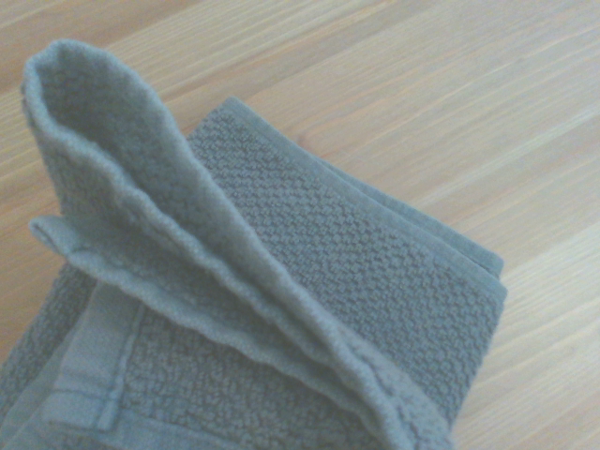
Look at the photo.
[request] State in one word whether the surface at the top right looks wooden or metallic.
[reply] Wooden
[request] Tell me how far into the scene the towel at (375, 282) sits, measured from the camera.
[reply] About 25.6 centimeters.
[request] Estimate depth: pixel (166, 32).
[reply] Pixel (166, 32) sits about 29.7 centimeters away.
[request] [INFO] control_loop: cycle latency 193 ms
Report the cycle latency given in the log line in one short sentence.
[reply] The cycle latency is 193 ms.
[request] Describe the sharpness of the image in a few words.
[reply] Slightly blurry and soft
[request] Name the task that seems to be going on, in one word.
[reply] Folding
